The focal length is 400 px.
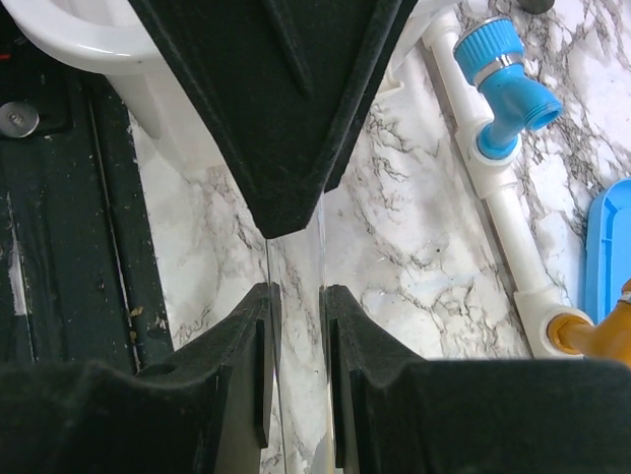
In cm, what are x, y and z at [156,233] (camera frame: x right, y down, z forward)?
(-12.2, -0.3, 30.7)

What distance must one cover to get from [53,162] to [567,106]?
46.9 centimetres

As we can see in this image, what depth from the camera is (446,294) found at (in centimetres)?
33.2

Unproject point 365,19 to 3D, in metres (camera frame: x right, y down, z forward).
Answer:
(0.010, -0.044, 0.081)

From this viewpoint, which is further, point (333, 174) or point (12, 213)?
point (12, 213)

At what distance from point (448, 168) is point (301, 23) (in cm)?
30.3

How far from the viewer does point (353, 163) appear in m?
0.345

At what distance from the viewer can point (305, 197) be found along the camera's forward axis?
0.099 m

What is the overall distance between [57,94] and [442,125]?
0.326 meters

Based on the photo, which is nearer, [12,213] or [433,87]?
[12,213]

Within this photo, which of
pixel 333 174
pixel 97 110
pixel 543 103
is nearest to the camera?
pixel 333 174

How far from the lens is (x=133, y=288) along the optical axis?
0.980 feet

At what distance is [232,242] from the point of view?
0.315 m

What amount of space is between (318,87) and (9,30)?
345mm

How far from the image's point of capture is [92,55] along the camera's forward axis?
0.480ft

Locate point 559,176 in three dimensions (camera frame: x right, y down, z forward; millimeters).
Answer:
(233, -58, 375)

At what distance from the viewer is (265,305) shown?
0.120m

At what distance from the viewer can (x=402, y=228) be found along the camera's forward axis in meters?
0.339

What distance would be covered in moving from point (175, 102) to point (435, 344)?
0.259m

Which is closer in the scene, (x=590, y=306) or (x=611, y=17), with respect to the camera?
(x=590, y=306)

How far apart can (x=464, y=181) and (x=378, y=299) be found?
0.135 m

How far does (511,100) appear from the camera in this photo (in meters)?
0.232

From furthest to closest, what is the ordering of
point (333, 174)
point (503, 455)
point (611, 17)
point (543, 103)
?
point (611, 17) → point (543, 103) → point (333, 174) → point (503, 455)
